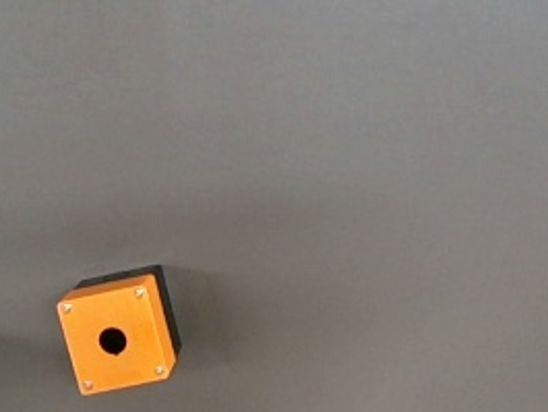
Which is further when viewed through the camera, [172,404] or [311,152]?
[172,404]

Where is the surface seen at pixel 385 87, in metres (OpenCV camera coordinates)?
(0.091, -0.096, 0.642)

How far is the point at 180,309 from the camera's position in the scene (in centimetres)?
69.2

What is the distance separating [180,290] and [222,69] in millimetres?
190

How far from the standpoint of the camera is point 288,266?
0.678m

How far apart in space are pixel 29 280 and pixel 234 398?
0.202m

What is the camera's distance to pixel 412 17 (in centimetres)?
63.0

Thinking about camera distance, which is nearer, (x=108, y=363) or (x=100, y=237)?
(x=108, y=363)

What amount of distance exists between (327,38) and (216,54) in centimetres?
9.1

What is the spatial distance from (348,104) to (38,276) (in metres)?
0.299

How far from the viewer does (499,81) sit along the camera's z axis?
2.082 ft

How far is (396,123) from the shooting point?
0.647 m

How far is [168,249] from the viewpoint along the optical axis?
2.238 ft

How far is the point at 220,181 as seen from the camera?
0.667 metres

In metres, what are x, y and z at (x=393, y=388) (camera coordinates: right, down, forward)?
(0.104, 0.157, 0.694)

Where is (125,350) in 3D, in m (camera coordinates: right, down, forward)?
(-0.114, 0.112, 0.635)

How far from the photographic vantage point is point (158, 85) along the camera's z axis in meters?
0.655

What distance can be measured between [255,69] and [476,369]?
0.317 metres

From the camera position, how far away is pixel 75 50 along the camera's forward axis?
2.145ft

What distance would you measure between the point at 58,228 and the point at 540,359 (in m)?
0.424

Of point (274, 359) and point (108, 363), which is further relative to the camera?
point (274, 359)
